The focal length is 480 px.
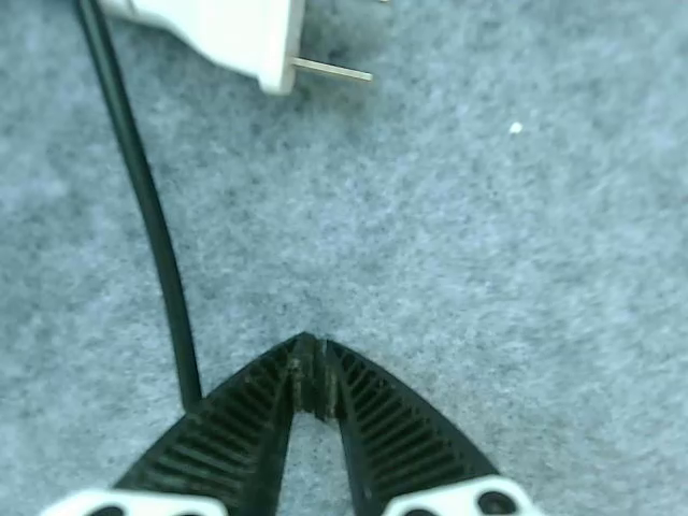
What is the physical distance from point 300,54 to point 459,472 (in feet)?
0.262

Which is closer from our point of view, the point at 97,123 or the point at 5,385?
the point at 97,123

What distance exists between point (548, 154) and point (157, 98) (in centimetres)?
7.9

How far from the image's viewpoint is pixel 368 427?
0.091 metres

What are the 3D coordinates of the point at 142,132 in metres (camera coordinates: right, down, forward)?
(-0.043, -0.025, 0.098)

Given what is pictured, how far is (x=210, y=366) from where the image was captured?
11.9 cm

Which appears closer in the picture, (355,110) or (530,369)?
(355,110)

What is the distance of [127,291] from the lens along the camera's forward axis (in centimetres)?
11.1

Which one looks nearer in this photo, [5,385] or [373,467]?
[373,467]

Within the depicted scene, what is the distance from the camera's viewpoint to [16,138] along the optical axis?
99mm

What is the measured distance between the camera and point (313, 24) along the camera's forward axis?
0.090m

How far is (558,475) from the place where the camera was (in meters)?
0.128

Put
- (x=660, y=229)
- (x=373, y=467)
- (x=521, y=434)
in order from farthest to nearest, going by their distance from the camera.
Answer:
(x=521, y=434) > (x=660, y=229) > (x=373, y=467)

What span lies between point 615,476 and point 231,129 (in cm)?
12.8

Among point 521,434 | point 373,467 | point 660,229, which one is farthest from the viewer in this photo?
point 521,434

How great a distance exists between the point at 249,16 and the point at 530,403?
4.14 inches

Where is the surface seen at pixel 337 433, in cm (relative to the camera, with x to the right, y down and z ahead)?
(-0.5, 4.5, 12.5)

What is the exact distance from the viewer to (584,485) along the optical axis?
129mm

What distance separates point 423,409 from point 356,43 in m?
0.071

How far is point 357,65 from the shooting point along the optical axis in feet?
0.305

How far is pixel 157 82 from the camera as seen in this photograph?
0.310 ft

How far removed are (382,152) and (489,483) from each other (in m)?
0.063

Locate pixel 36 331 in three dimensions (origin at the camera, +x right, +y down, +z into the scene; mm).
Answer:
(-76, 17, 116)
